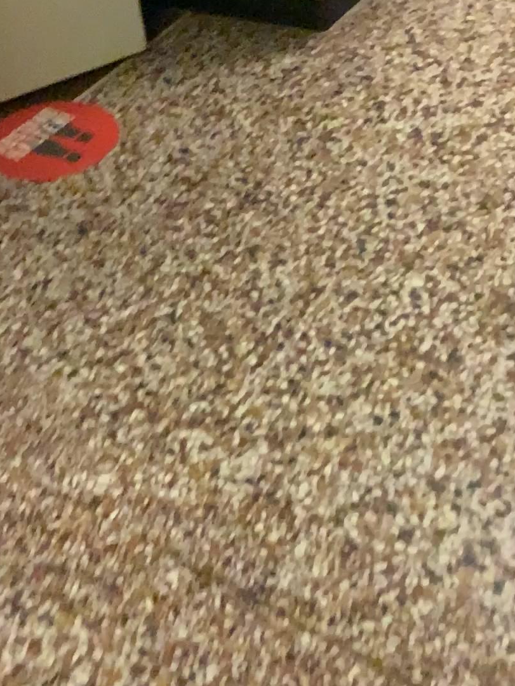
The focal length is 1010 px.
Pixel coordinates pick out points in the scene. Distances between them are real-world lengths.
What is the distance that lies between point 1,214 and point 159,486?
2.56 ft

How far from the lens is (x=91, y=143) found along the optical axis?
2.13m

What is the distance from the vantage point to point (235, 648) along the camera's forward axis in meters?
1.27

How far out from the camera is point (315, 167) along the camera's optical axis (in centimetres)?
201

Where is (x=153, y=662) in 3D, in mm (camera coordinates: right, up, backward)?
(-131, -406, -1269)

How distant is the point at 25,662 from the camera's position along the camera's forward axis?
1283 millimetres

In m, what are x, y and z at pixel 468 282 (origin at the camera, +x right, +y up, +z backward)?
(0.36, 0.10, -1.74)

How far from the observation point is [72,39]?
7.38ft

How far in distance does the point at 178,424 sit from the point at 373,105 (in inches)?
36.9

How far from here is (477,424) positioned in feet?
4.95

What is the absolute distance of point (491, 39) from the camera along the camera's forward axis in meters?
2.30

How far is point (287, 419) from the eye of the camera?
5.06 ft

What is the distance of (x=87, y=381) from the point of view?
1638 mm

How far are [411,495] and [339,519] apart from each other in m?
0.11

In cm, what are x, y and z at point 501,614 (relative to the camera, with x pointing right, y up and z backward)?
(31, -35, -128)
